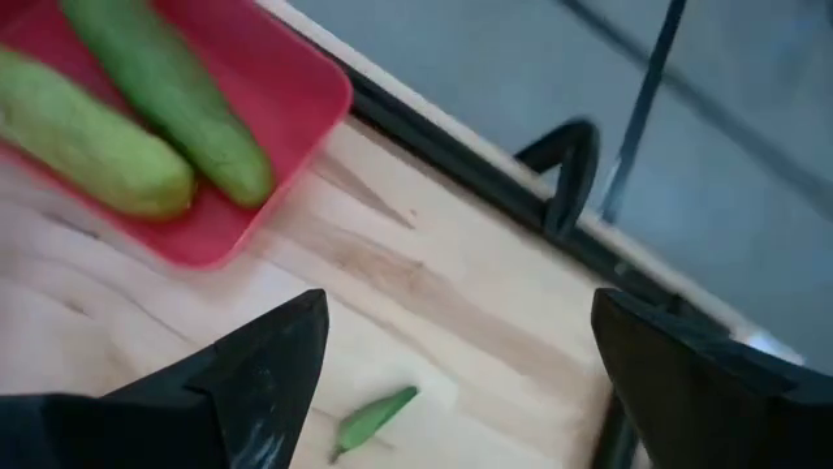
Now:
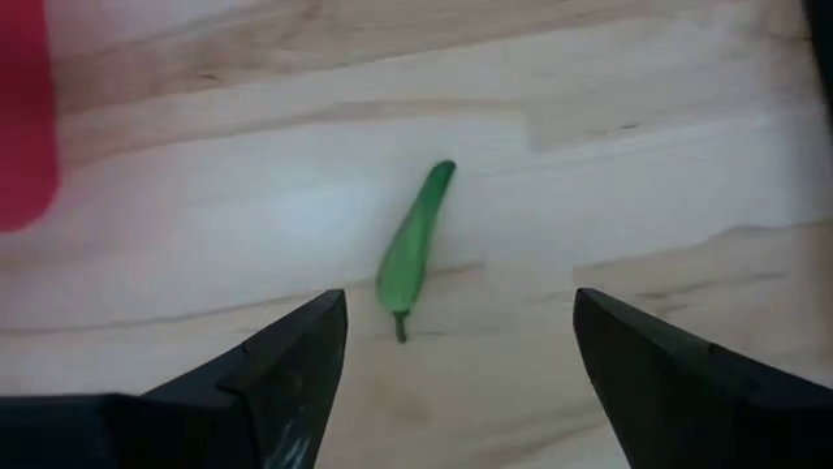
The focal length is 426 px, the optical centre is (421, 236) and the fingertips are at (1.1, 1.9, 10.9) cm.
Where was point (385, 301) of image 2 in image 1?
[342, 437]
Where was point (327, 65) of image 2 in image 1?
[397, 300]
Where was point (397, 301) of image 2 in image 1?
[348, 440]
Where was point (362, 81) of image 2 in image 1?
[406, 319]
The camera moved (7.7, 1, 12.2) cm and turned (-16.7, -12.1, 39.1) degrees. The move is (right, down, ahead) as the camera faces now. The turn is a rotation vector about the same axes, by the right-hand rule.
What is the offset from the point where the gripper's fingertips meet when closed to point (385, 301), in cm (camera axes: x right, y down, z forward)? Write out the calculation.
Same point in image 1: (342, 437)
Lens distortion: small
Without the rotation = (342, 437) rotated by (16.7, 12.1, -39.1) degrees = (523, 285)
Disparity in x = 523 - 385 = 138 px
Pixels from centre = 523 - 421 = 102 px
Depth = (focal length × move right - pixels from centre × move ahead) / disparity = (426 × 7.7 - 102 × 12.2) / 138 = (3280.2 - 1244.4) / 138 = 2035.8 / 138 = 14.8 cm
Right of the camera = (x - centre x) × depth / focal length = (385 - 421) × 14.8 / 426 = -1.3 cm
Down from the camera = (y - centre y) × depth / focal length = (301 - 236) × 14.8 / 426 = 2.3 cm
From the fingertips = (right, down, depth) - fingertips = (-1.3, 2.3, 14.8) - (1.1, 1.9, 10.9) = (-2.4, 0.4, 3.9) cm
If I closed now, would that point be between the fingertips? no
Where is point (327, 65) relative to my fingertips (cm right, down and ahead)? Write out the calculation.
Same point in image 1: (397, 300)
Lens distortion: small
Without the rotation = (397, 300) rotated by (16.7, 12.1, -39.1) degrees = (486, 155)
Disparity in x = 486 - 327 = 159 px
Pixels from centre = 486 - 421 = 65 px
Depth = (focal length × move right - pixels from centre × move ahead) / disparity = (426 × 7.7 - 65 × 12.2) / 159 = (3280.2 - 793) / 159 = 2487.2 / 159 = 15.6 cm
Right of the camera = (x - centre x) × depth / focal length = (327 - 421) × 15.6 / 426 = -3.4 cm
Down from the camera = (y - centre y) × depth / focal length = (65 - 236) × 15.6 / 426 = -6.3 cm
From the fingertips = (right, down, depth) - fingertips = (-3.4, -6.3, 15.6) - (1.1, 1.9, 10.9) = (-4.5, -8.2, 4.7) cm
If I closed now, would that point be between the fingertips? no
